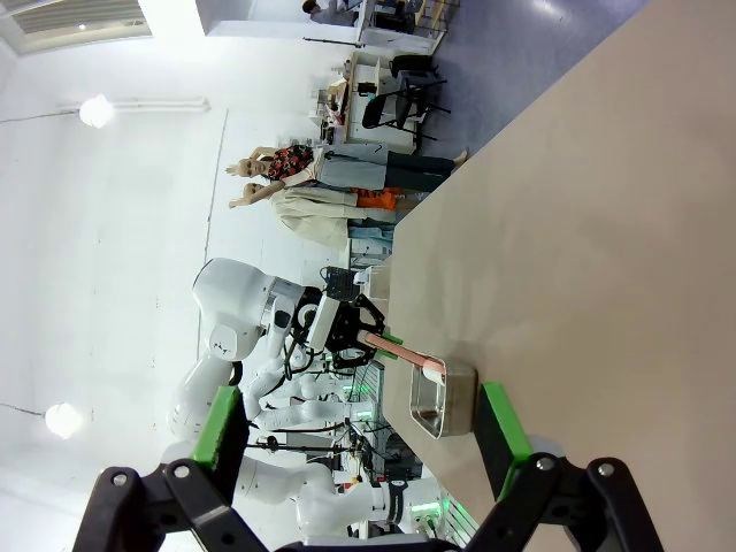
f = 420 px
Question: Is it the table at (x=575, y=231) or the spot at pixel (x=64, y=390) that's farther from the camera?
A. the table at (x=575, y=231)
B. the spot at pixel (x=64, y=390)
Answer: B

